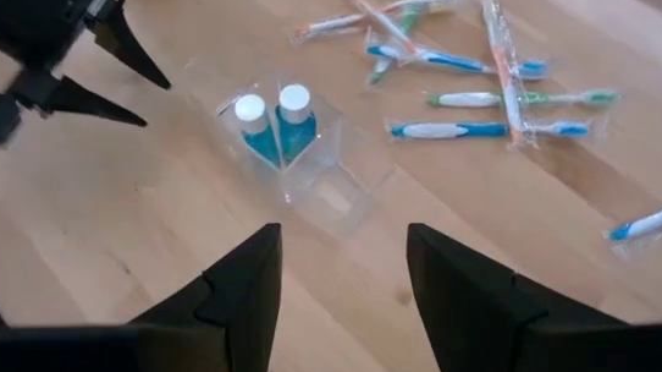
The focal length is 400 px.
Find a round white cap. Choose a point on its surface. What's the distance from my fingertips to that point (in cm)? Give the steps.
Where the fingertips would meet: pixel (350, 240), depth: about 10.9 cm
Round white cap: pixel (293, 97), depth: about 29.0 cm
Forward = object depth - fingertip depth = 29.0 - 10.9 = 18.1 cm
Right of the fingertips: about -2.4 cm
Down from the fingertips: about -7.4 cm
Distance = sqrt(forward^2 + right^2 + down^2) = sqrt(18.1^2 + (-2.4)^2 + (-7.4)^2) = 19.7 cm
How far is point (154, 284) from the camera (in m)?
0.332
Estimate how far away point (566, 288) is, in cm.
32.9
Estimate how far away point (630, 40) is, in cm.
42.7
